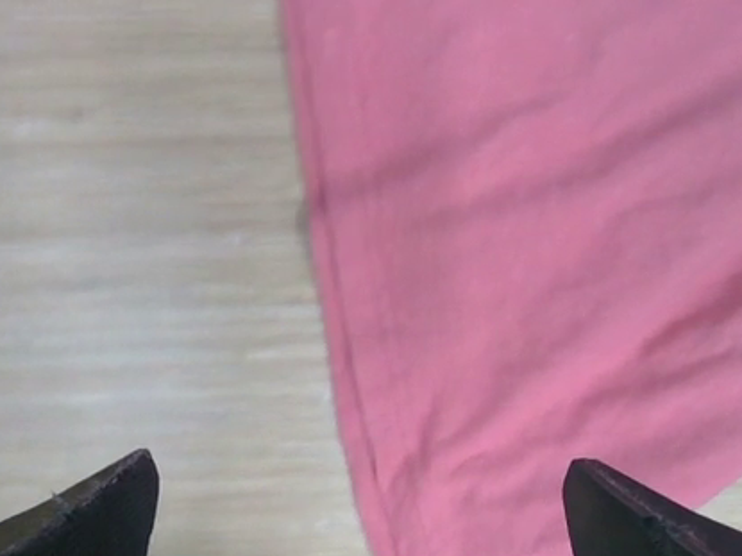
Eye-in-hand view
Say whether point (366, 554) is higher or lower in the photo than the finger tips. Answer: In the photo, point (366, 554) appears lower than the finger tips.
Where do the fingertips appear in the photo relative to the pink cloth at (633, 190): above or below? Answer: In the photo, the fingertips are below the pink cloth at (633, 190).
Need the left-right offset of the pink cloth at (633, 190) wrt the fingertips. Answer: 113mm to the right, roughly.
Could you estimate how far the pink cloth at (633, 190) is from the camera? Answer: About 300mm.
